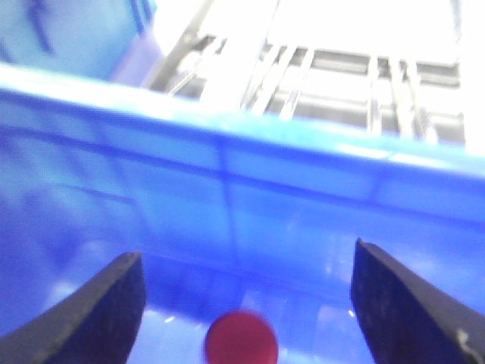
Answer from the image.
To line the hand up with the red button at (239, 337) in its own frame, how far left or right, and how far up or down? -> left 0.004 m, then down 0.077 m
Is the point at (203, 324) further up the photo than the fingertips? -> no
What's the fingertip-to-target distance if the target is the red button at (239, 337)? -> 0.094 m
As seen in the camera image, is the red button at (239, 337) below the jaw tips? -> yes
